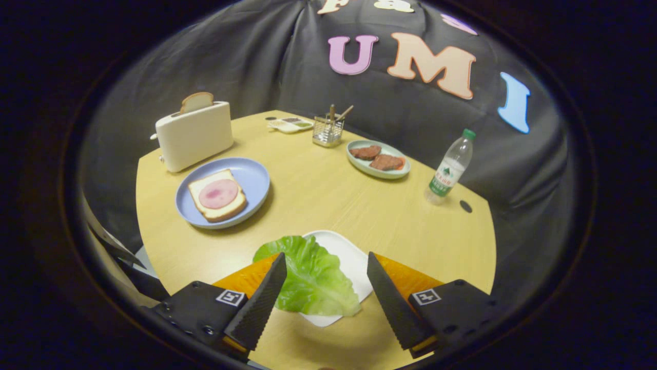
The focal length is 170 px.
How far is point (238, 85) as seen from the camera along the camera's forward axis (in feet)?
2.125

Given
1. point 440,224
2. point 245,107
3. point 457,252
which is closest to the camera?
point 457,252

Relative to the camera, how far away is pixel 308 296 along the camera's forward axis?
0.549 ft

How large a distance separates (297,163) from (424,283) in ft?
1.377

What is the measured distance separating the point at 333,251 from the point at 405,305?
19.9cm

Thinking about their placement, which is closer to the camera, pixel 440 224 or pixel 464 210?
pixel 440 224

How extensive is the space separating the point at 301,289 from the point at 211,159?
17.83 inches

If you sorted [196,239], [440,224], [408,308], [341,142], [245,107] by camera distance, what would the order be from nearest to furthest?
1. [408,308]
2. [196,239]
3. [440,224]
4. [341,142]
5. [245,107]

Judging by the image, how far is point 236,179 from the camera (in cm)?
33.5

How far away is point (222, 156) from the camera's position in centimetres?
41.6

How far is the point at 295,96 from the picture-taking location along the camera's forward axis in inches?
33.85

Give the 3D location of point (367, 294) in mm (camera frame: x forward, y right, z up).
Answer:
(198, 49, -170)

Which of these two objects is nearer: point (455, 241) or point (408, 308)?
point (408, 308)

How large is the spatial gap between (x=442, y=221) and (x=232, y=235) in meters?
0.450

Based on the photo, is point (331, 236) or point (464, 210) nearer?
point (331, 236)

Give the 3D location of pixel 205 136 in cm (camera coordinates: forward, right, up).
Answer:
(32.8, -34.0, 16.6)

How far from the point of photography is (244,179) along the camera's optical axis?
338 millimetres

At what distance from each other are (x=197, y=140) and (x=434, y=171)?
0.761 meters

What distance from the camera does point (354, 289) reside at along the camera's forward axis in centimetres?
20.4

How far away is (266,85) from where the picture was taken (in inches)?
30.22

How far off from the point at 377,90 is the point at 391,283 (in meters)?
0.787

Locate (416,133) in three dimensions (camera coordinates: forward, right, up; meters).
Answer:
(0.610, 0.352, 0.282)

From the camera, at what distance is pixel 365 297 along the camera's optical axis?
0.194 metres
